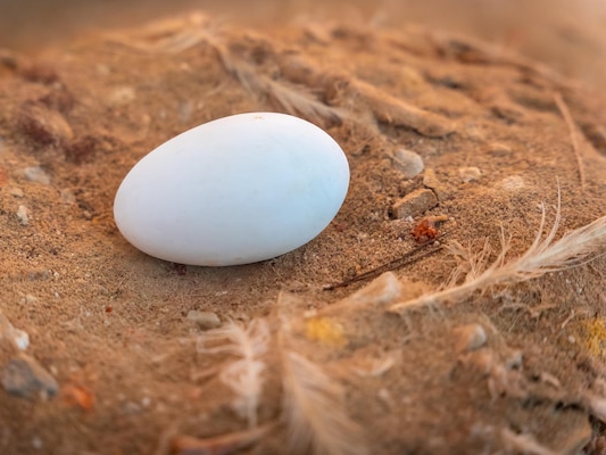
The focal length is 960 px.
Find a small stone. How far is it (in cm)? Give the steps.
Pixel: (27, 378)
Edge pixels: (3, 369), (57, 389)
Apparent size = √((57 − 3)² + (389 − 369)²) = 58 px
Physical size ≈ 1.2 cm
Depth = focal length × physical size ÷ apparent size = 960 × 1.2 ÷ 58 = 19.9 cm
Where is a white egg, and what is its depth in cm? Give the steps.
Pixel: (234, 190)
Edge pixels: (116, 217), (348, 165)
Apparent size = √((348 − 116)² + (217 − 165)²) = 238 px
Physical size ≈ 5.5 cm
Depth = focal length × physical size ÷ apparent size = 960 × 5.5 ÷ 238 = 22.2 cm
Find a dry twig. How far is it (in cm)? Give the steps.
Pixel: (572, 135)
Edge pixels: (558, 93), (586, 187)
Apparent size = √((586 − 558)² + (187 − 93)²) = 98 px
Physical size ≈ 2.8 cm
Depth = focal length × physical size ÷ apparent size = 960 × 2.8 ÷ 98 = 27.4 cm
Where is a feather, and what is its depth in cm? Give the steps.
Pixel: (245, 363)
Edge pixels: (234, 322), (251, 428)
Apparent size = √((251 − 234)² + (428 − 322)²) = 107 px
Physical size ≈ 2.3 cm
Depth = focal length × physical size ÷ apparent size = 960 × 2.3 ÷ 107 = 20.6 cm
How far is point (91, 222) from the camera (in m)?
0.250
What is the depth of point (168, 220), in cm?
22.0
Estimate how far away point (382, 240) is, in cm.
23.9
